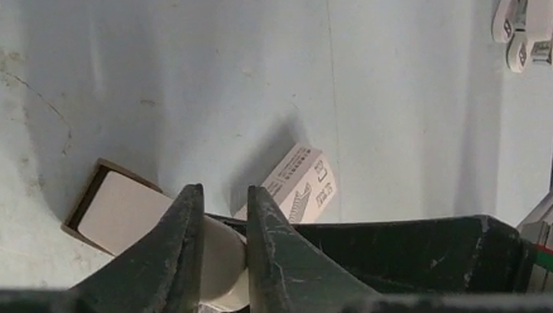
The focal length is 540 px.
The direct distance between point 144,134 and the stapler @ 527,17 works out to 361 mm.
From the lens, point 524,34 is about 482 mm away.
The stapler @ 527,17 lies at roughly 443 mm from the camera.
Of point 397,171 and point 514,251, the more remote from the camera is point 397,171.
